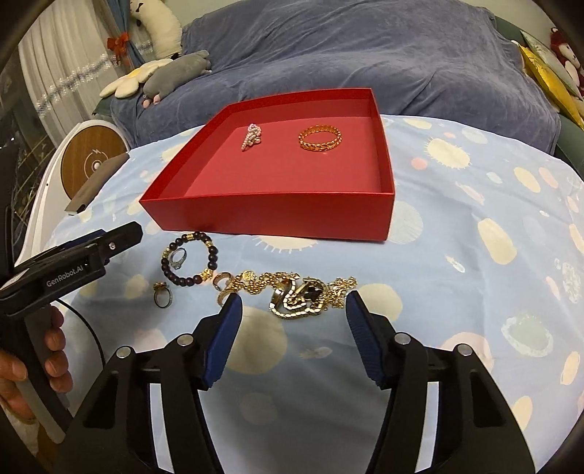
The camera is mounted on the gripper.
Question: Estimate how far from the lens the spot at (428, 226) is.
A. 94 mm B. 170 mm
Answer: B

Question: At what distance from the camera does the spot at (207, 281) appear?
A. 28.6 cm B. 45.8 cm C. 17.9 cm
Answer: C

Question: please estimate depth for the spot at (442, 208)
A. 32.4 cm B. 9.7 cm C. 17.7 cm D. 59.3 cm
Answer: C

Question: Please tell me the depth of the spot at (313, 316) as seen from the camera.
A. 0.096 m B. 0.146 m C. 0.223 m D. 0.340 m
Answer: B

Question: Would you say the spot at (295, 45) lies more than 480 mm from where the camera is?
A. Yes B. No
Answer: A

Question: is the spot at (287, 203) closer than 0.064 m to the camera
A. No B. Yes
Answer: A

